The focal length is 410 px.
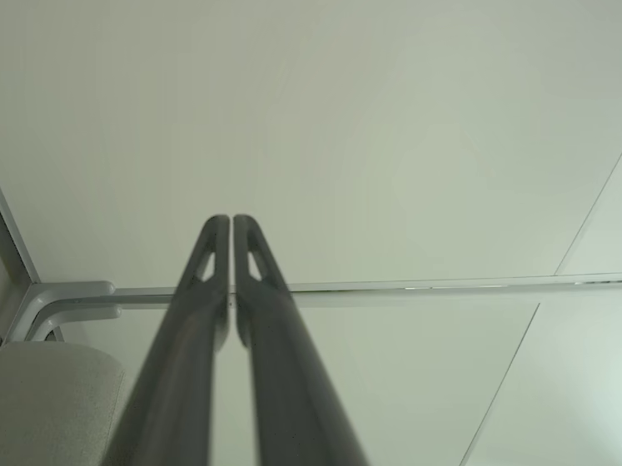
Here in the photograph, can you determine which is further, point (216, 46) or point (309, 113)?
point (309, 113)

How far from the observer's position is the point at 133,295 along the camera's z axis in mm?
893

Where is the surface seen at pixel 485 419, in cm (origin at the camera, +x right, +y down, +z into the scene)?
(51.6, 56.0, 134.6)

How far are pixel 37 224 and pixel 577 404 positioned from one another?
1.537 m

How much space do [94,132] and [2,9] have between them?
223 millimetres

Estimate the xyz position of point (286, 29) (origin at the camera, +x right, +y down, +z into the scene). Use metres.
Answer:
(-0.035, -0.305, 0.585)

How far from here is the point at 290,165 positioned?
28.86 inches

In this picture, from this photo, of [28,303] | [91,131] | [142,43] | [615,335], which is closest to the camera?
[142,43]

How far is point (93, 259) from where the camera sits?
811mm

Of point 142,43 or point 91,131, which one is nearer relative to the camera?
point 142,43

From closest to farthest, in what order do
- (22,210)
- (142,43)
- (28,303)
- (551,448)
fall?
(142,43), (22,210), (28,303), (551,448)

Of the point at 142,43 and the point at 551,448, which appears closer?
the point at 142,43

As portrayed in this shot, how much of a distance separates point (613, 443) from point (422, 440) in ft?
2.230

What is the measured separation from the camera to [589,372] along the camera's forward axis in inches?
48.59

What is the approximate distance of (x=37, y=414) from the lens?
0.537 metres

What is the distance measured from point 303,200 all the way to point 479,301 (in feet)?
1.642

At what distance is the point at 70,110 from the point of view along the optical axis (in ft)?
1.986

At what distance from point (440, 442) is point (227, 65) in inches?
52.47

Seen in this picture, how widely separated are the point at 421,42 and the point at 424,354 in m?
0.779

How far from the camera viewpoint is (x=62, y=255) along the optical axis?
0.791m

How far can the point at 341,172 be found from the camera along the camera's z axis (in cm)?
76.0

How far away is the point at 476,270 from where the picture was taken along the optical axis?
96.5 cm

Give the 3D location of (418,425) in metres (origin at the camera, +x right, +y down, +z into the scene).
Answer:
(0.317, 0.578, 1.324)
